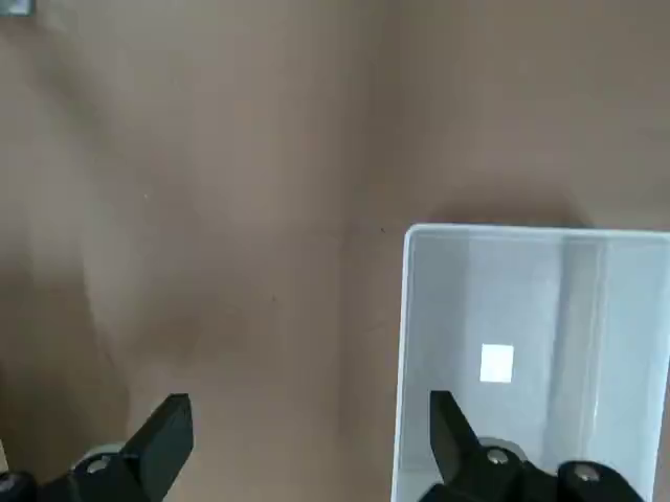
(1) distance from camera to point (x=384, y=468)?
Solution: 0.500 m
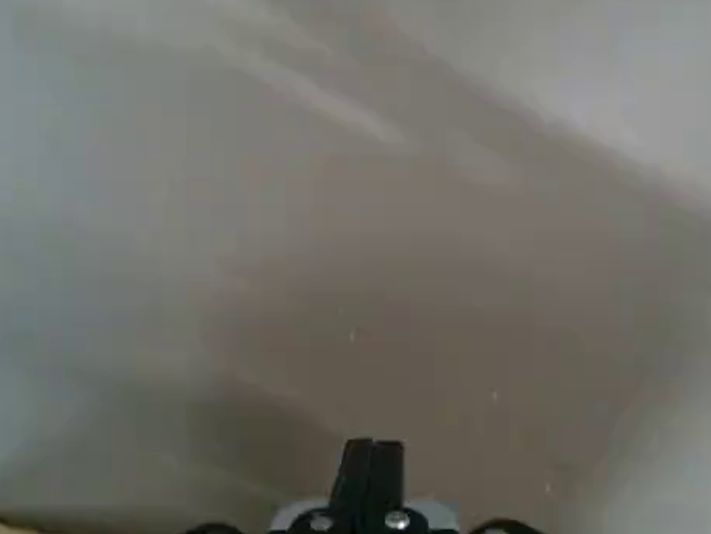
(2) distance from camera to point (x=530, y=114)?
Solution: 0.197 m
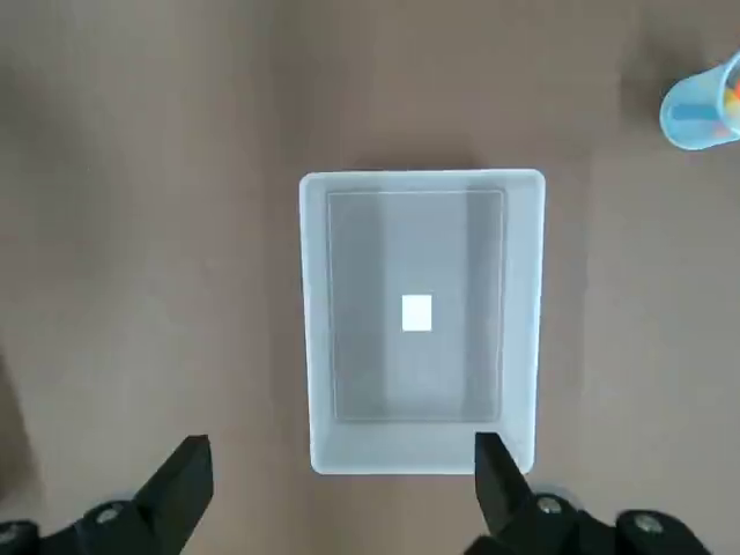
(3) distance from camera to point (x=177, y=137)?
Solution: 0.534 m
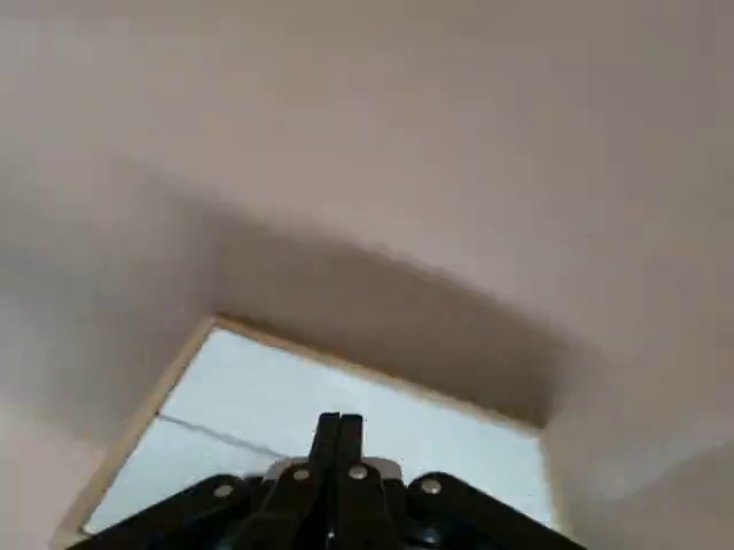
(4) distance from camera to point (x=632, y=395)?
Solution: 0.387 m
